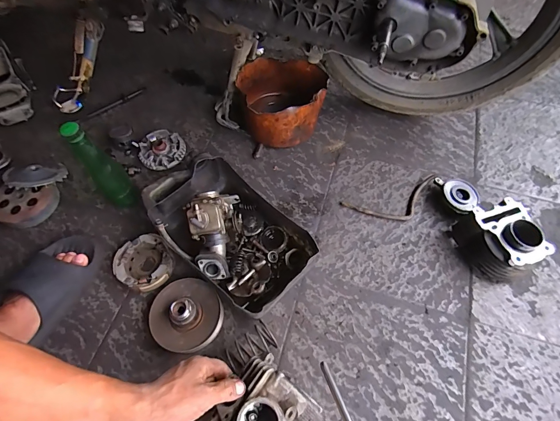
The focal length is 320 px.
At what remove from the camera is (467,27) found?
0.51 metres

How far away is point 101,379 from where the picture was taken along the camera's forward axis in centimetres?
34.9

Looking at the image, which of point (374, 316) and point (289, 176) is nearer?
point (374, 316)

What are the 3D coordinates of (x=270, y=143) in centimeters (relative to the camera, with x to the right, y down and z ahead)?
(-2.1, -15.1, 73.0)

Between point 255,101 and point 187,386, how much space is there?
2.158 feet

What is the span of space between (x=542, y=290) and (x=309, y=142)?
53.8cm

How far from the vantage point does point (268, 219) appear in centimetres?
64.4

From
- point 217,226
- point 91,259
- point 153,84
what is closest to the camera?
point 217,226

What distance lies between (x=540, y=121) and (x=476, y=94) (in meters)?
0.25

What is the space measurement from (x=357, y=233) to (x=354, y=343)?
0.21m

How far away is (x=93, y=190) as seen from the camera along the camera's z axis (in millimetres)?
711

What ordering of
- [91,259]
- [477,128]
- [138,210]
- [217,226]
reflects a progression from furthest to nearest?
[477,128] → [138,210] → [91,259] → [217,226]

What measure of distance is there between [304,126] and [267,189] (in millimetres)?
161

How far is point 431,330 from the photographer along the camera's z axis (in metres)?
0.57

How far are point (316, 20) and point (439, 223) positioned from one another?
0.46m

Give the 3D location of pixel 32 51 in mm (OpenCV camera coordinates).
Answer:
(-851, -546, 1118)

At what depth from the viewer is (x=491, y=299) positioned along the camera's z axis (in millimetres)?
589

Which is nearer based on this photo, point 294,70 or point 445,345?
point 445,345

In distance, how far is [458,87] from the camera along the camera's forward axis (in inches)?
26.70

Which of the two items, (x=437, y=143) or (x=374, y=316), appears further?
(x=437, y=143)

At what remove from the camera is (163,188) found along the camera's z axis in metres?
0.62

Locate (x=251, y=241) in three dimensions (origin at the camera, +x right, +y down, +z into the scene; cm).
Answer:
(-5.6, 6.0, 63.2)

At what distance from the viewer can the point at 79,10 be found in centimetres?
62.6
